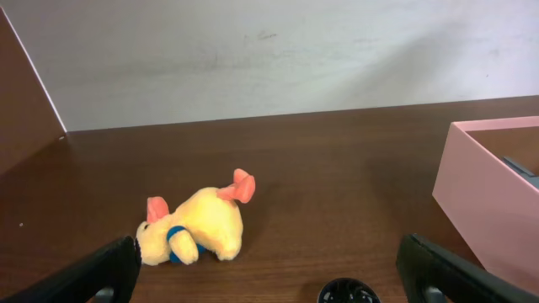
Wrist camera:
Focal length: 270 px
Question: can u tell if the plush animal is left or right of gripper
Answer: Left.

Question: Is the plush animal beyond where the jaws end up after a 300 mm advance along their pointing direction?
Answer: No.

